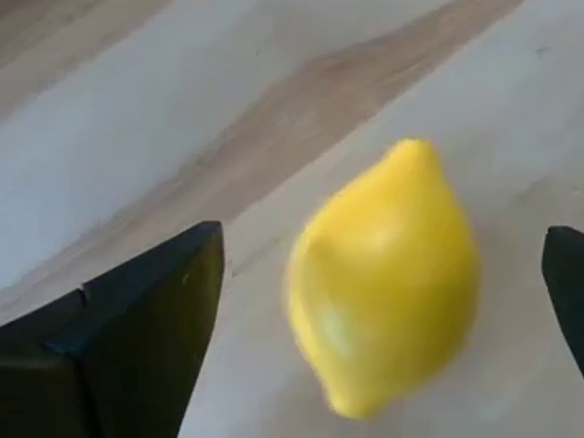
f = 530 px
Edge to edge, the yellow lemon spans 4 cm.
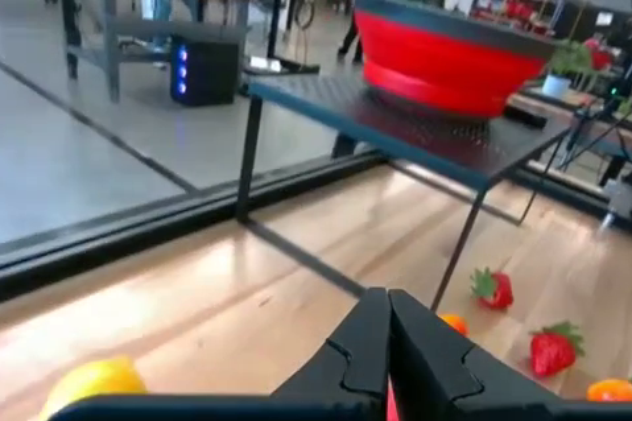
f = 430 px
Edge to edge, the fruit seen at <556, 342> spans 4 cm.
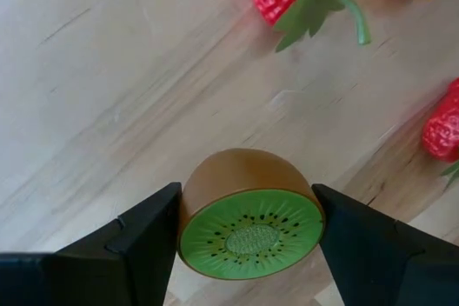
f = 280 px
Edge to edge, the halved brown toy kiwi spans 4 cm.
